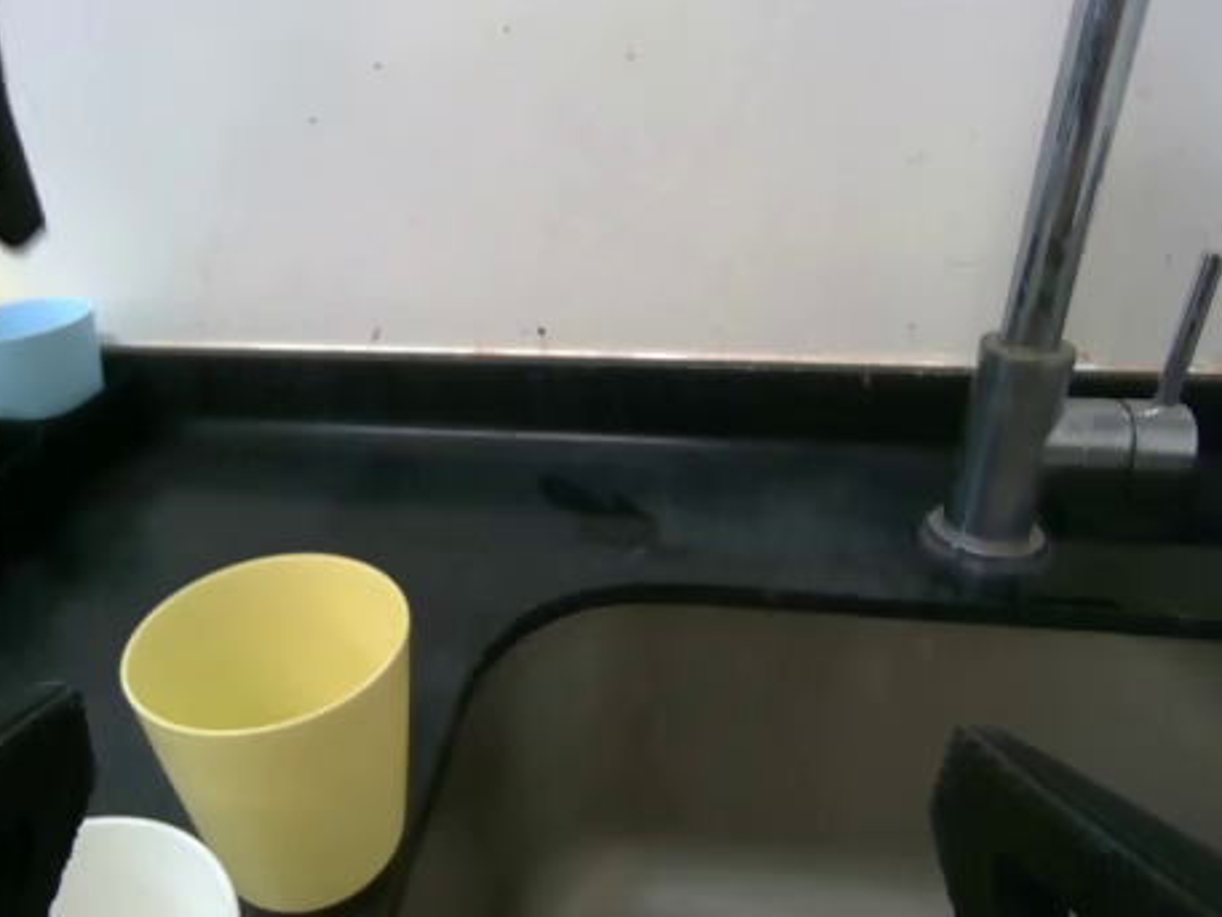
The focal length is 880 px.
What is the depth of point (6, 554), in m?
0.435
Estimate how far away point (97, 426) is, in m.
0.504
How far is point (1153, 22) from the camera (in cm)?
39.2
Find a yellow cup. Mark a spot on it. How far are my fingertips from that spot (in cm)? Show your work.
Where the fingertips would meet: at (515, 755), depth ≈ 9.7 cm
Yellow cup: at (263, 672), depth ≈ 27.6 cm
Ahead = object depth - fingertip depth = 27.6 - 9.7 = 17.9 cm
Right of the fingertips ≈ -7.9 cm
Down from the fingertips ≈ 3.7 cm
Distance = sqrt(ahead^2 + right^2 + down^2) = sqrt(17.9^2 + (-7.9)^2 + 3.7^2) = 19.9 cm
